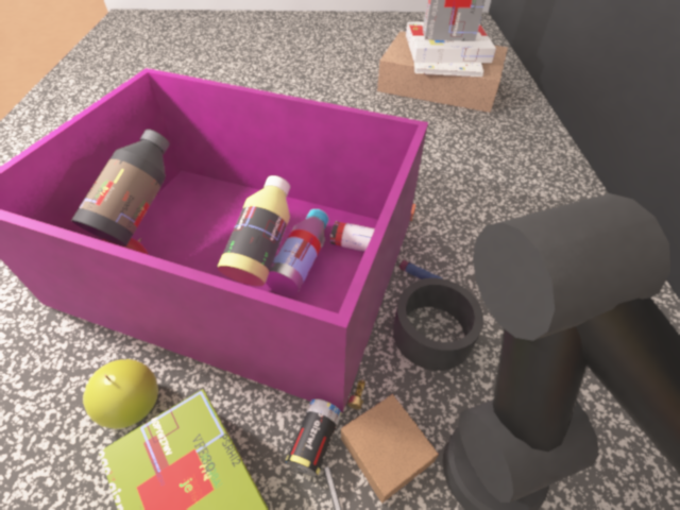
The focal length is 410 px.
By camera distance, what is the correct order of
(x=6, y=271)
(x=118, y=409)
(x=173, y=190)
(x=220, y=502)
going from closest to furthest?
(x=220, y=502) < (x=118, y=409) < (x=6, y=271) < (x=173, y=190)

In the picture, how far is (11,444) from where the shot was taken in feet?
1.343

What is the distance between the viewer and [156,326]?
437mm

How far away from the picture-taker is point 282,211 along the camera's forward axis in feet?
1.629

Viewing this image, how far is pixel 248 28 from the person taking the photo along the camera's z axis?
1.108m

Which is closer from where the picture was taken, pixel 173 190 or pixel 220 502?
pixel 220 502

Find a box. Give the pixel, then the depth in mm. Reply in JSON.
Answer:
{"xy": [388, 447], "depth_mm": 382}

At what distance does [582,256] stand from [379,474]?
0.879ft

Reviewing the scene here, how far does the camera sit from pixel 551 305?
0.202 meters

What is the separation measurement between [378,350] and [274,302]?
0.202 metres

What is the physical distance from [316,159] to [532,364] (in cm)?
41.2

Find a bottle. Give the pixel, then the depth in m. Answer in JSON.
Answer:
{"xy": [257, 235], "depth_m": 0.472}

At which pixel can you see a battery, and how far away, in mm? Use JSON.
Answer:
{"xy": [351, 236], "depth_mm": 558}

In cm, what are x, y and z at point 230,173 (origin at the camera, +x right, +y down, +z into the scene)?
(-17.6, -13.0, 66.0)

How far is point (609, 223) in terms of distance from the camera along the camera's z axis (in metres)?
0.214

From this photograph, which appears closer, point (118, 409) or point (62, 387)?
point (118, 409)

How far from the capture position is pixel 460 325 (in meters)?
0.504

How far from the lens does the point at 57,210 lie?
19.45 inches

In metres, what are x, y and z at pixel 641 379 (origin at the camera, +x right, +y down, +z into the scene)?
(0.170, 0.070, 0.232)

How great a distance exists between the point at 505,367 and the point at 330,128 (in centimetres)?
37.1
